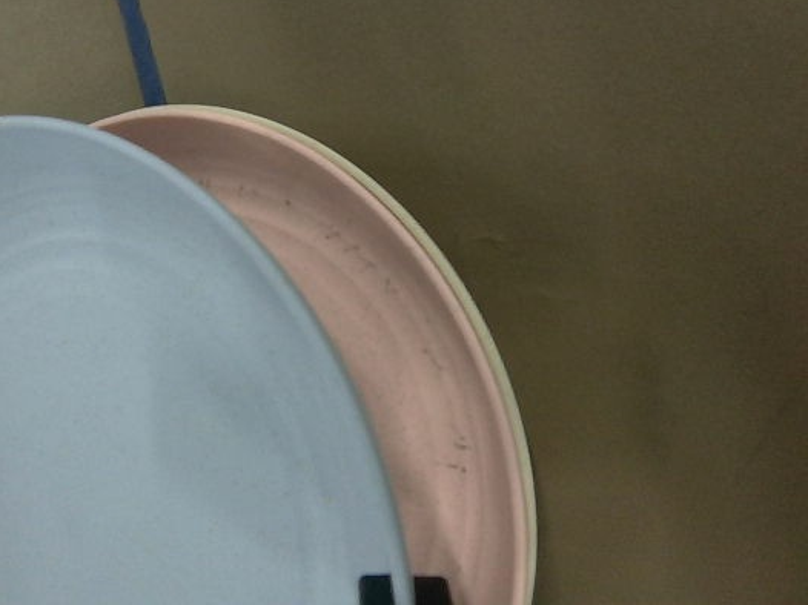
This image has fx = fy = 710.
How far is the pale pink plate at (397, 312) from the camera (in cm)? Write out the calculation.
Actual size ≈ 15.1 cm
Opposite edges: (210, 108), (534, 561)
Size in the image = √((534 − 210)² + (561 − 108)²) = 557 px
Depth = focal length × actual size / size in the image = 710 × 15.1 / 557 = 19.2 cm
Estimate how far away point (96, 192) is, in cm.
19.3
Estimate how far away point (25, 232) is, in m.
0.20
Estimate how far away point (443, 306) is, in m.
0.18
